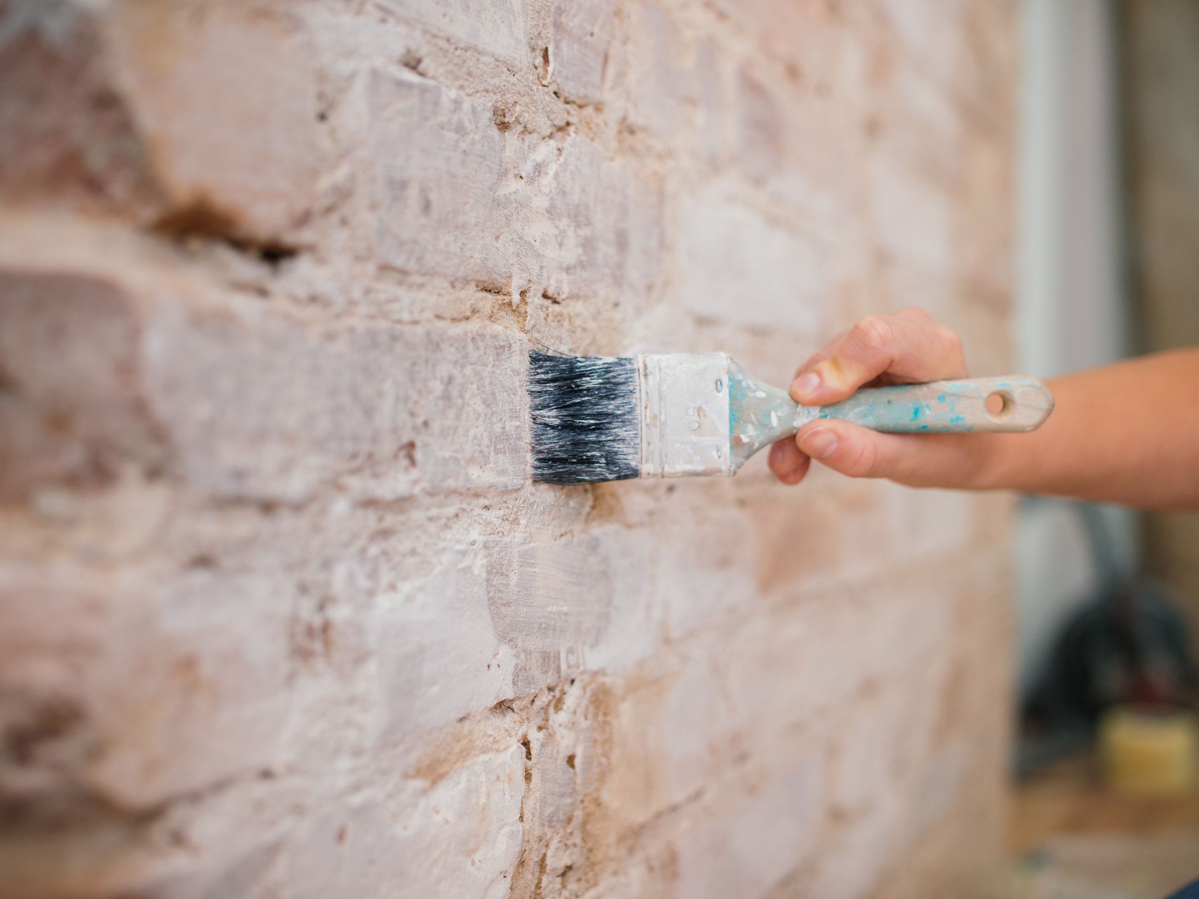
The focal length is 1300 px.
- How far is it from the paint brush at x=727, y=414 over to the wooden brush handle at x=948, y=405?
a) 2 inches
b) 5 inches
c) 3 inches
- c
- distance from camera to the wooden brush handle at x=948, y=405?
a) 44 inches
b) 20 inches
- b
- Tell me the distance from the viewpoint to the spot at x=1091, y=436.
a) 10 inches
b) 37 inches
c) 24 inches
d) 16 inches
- c
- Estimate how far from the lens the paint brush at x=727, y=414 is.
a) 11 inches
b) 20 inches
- b
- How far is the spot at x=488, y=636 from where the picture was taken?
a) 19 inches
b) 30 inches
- a
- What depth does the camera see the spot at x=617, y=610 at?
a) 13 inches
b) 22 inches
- b
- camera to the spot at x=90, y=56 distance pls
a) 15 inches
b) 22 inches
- a
